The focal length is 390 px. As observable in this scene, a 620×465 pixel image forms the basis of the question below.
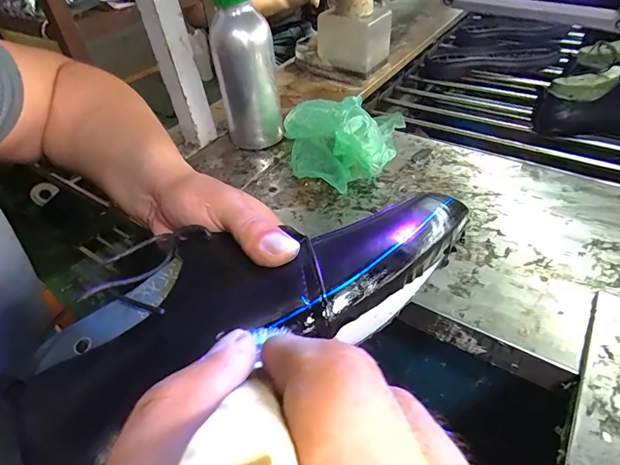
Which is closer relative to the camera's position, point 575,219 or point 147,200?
point 147,200

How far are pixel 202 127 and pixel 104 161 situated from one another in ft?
1.038

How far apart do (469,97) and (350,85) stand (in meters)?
0.256

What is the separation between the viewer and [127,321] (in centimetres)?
20.1

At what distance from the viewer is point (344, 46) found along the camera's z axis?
0.773m

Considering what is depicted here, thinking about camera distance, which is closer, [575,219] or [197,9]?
[575,219]

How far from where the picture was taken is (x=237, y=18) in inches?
20.69

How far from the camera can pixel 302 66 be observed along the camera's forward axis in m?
0.849

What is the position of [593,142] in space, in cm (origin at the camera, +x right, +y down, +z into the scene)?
(47.8, -15.2, 65.6)

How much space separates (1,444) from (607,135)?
86.2 centimetres

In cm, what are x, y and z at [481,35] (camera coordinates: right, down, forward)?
(42.2, -48.7, 96.0)

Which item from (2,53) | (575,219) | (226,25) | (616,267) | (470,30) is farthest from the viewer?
(470,30)

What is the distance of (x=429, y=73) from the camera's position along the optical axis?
95.4 cm

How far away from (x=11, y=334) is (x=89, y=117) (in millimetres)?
182

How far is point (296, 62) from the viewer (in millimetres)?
894

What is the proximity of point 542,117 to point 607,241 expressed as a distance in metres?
0.364

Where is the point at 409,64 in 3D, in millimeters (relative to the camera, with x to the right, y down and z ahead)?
(244, -414, 958)

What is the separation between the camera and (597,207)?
469 mm

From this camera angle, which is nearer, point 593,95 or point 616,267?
point 616,267

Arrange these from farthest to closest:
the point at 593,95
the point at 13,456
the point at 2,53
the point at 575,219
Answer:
the point at 593,95, the point at 575,219, the point at 2,53, the point at 13,456

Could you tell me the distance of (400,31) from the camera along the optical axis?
3.421 feet

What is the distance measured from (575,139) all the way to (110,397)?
77.3 centimetres

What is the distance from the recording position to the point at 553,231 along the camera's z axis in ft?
1.451
